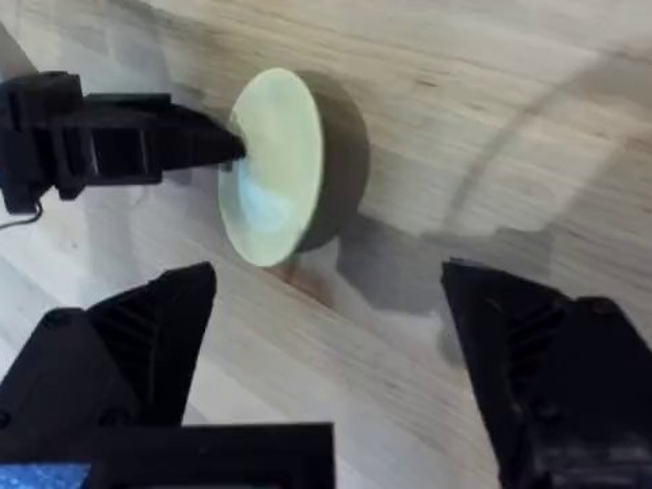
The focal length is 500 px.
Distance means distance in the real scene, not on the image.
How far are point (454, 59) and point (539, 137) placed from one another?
5.9cm

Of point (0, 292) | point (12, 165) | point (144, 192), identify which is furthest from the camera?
point (0, 292)

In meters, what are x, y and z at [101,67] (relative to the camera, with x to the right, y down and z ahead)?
(-0.175, -0.139, 0.385)

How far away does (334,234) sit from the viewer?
0.304 meters

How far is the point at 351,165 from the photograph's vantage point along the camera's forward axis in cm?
29.2

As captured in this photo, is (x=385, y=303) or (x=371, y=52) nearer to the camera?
(x=371, y=52)

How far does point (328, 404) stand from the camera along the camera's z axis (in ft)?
1.076

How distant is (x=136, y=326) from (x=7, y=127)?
16.0 cm

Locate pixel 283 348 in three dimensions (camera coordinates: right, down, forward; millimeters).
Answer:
(-29, 71, 339)

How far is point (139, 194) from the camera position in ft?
1.270

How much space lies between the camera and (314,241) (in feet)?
1.027

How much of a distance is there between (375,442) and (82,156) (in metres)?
0.241

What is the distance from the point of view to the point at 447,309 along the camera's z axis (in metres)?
0.276

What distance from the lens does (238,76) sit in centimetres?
32.2

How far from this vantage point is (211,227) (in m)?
0.355

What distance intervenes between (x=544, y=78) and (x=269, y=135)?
0.152 metres

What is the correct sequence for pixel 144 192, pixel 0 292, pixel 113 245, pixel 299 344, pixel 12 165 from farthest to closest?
pixel 0 292 → pixel 113 245 → pixel 144 192 → pixel 299 344 → pixel 12 165

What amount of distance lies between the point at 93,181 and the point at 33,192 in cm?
3.0

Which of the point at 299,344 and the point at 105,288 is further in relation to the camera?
the point at 105,288

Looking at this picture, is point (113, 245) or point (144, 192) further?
point (113, 245)

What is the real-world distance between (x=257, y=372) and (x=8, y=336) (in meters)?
0.332

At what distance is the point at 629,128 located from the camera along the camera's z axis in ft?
0.724

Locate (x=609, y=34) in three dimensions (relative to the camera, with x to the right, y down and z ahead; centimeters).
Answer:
(12.6, -9.3, 21.9)
